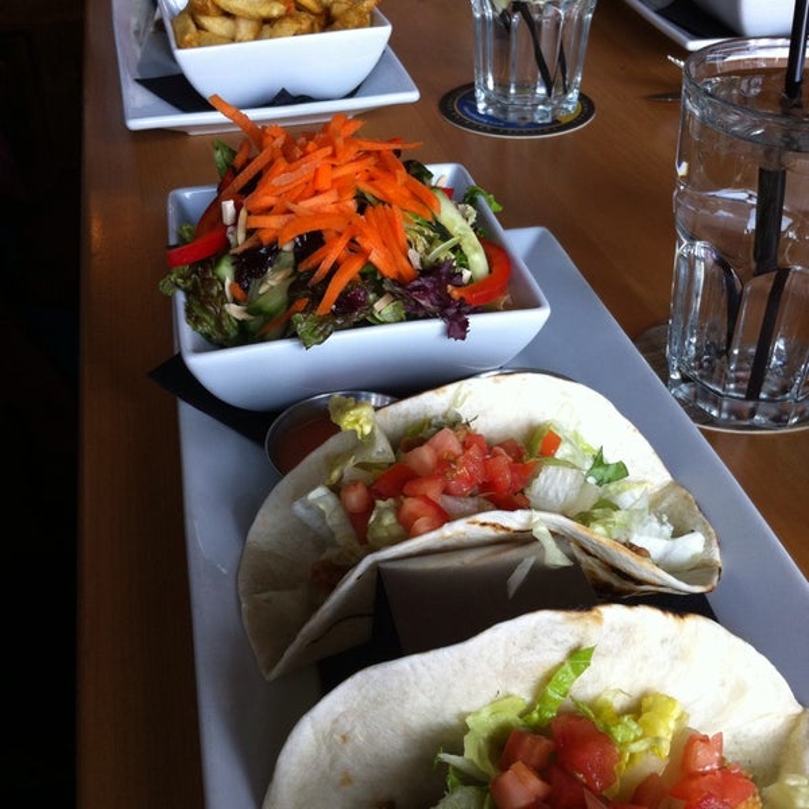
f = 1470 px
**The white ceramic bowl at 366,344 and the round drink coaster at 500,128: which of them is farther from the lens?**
Probably the round drink coaster.

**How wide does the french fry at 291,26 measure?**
About 1.2 centimetres, judging by the image.

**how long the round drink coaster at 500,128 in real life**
Roughly 8.4 centimetres.

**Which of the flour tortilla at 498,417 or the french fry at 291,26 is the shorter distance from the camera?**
Looks like the flour tortilla.

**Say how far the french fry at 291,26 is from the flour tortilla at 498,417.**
Roughly 32.6 centimetres.

